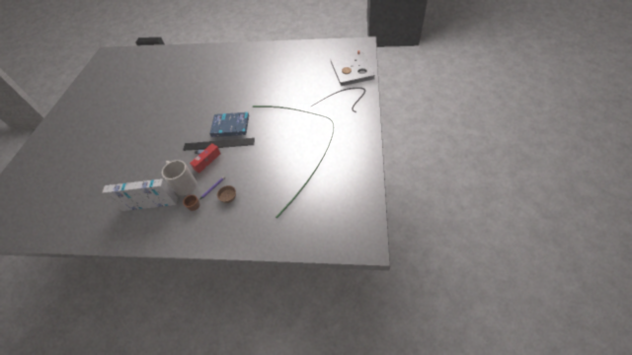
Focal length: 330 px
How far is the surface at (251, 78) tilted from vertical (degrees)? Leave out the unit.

90

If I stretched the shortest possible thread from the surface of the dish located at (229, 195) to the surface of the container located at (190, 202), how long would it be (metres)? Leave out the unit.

0.053

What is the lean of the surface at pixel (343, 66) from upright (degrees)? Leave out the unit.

84

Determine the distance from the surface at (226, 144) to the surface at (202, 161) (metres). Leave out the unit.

0.105

